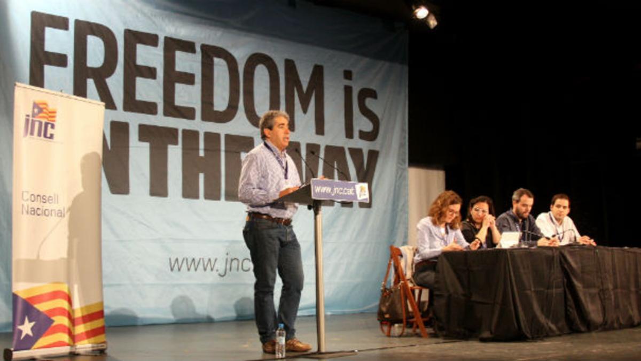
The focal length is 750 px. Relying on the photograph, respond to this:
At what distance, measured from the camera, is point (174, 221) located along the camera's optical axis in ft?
21.2

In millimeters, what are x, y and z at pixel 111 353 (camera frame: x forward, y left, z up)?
(4086, 1133, -935)

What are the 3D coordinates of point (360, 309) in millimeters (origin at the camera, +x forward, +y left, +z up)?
(7602, -407, -1303)

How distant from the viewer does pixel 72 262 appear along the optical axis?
155 inches

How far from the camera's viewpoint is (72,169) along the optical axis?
13.0 feet

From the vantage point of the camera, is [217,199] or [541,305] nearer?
[541,305]

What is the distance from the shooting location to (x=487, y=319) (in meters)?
4.56

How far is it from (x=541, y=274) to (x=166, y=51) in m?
3.68

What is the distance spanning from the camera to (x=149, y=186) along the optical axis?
20.7ft

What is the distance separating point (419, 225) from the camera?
16.8 feet

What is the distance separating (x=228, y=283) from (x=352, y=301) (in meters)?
1.45

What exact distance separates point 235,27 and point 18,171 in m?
3.66

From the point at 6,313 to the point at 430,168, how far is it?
502 centimetres

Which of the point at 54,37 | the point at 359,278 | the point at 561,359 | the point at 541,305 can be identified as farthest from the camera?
the point at 359,278

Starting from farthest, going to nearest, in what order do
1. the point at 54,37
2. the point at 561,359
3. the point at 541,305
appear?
the point at 54,37 → the point at 541,305 → the point at 561,359

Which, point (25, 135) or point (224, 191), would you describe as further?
point (224, 191)

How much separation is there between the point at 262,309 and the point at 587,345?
6.04 feet

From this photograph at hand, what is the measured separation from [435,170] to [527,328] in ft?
14.6

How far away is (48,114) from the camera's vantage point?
3.87 m

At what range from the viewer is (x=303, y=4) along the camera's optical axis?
759 cm

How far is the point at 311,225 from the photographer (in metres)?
7.29

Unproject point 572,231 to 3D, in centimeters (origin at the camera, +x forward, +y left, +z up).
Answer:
(613, -205, -41)

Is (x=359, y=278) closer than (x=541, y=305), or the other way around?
(x=541, y=305)
